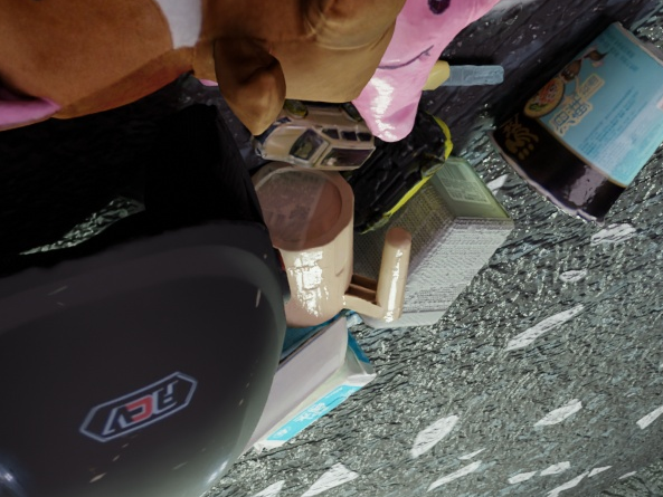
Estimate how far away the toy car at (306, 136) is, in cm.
67.5
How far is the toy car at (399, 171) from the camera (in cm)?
74.1
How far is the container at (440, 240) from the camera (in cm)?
79.8
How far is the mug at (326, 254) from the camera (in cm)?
72.6
